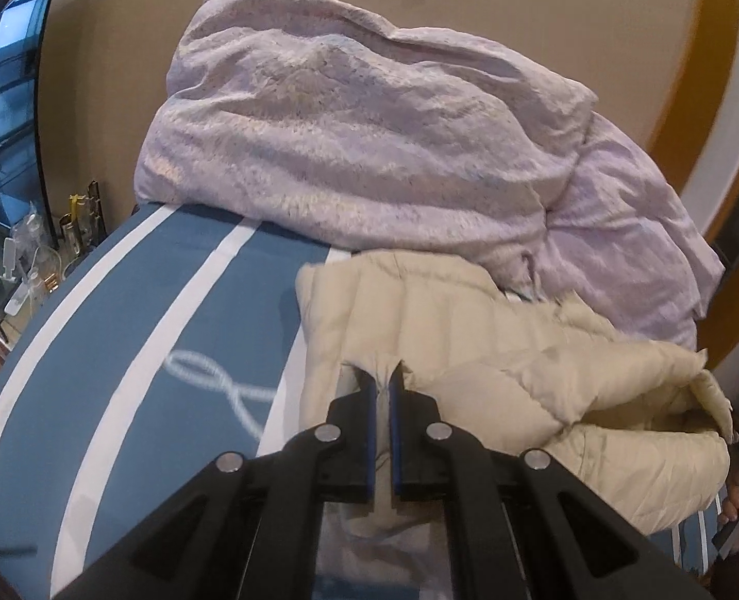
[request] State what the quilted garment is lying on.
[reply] It is lying on a bed.
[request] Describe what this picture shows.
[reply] A black two-fingered gripper reaches toward a beige quilted puffer garment on a bed with a striped blue and white cover, with crumpled pale lilac bedding behind it.
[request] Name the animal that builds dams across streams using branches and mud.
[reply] The beaver
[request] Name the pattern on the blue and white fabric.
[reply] Wide white stripes on blue
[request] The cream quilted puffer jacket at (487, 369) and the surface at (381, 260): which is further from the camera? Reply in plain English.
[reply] Of the two, the cream quilted puffer jacket at (487, 369) and the surface at (381, 260), the farther is the surface at (381, 260).
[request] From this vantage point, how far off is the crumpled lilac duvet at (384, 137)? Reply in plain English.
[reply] In this image, the depth of the crumpled lilac duvet at (384, 137) is roughly 14.0 in.
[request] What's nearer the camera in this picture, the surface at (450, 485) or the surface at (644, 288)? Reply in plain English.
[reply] The nearer to the camera, of the surface at (450, 485) and the surface at (644, 288), is the surface at (450, 485).
